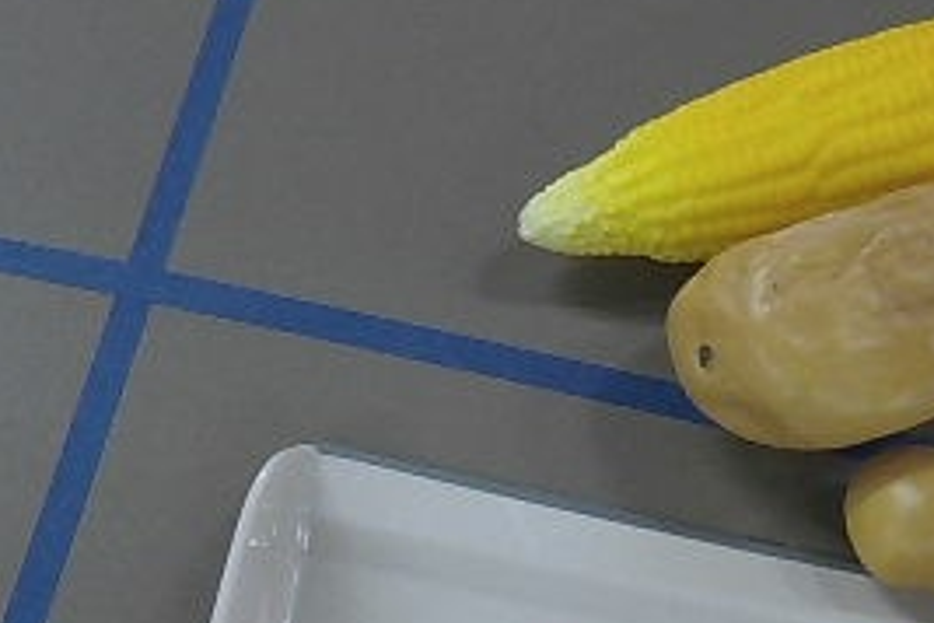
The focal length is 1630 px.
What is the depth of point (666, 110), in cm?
45.0
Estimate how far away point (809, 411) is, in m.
0.37
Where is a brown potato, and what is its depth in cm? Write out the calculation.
Position in the image: (844, 327)
Opposite edges: (830, 216), (901, 429)
Span in the image = √((901 - 830)² + (429 - 216)²) = 225 px
True span ≈ 5.1 cm
Depth = focal length × true span / span in the image = 1630 × 5.1 / 225 = 36.9 cm
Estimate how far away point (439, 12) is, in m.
0.46
